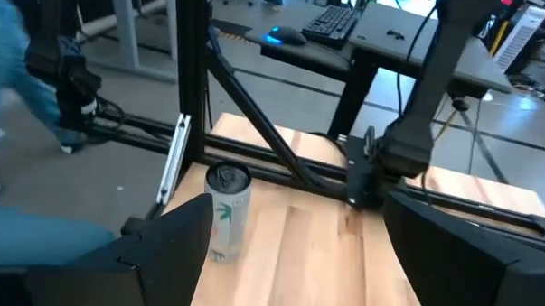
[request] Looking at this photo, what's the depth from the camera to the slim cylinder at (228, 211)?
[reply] Approx. 34.6 cm.
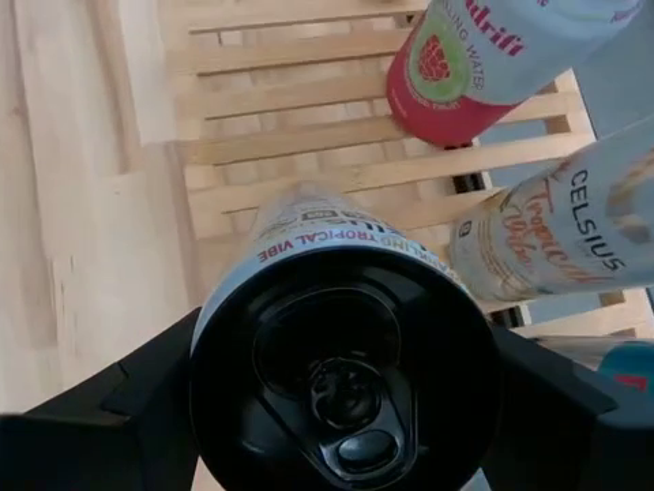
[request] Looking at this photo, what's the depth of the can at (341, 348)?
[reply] Approx. 7.6 cm.
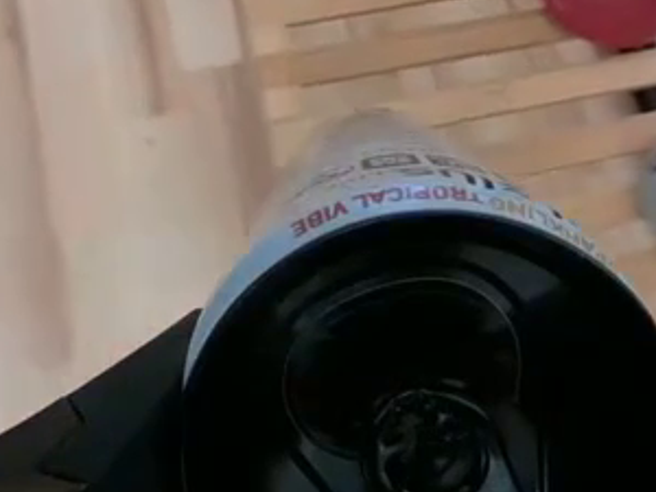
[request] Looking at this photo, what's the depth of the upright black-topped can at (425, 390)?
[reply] Approx. 7.7 cm.
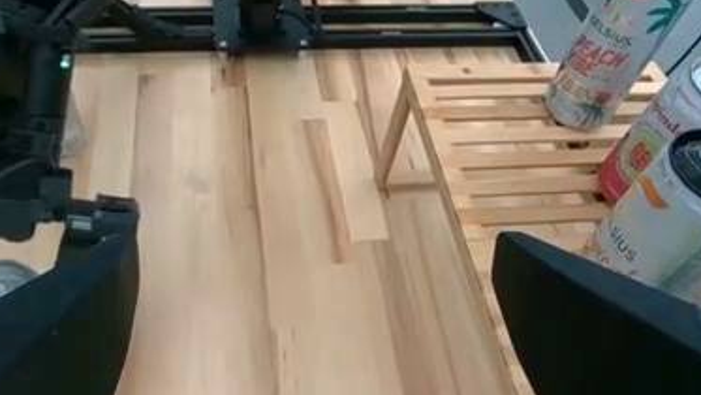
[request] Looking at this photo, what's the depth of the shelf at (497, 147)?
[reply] Approx. 52.8 cm.
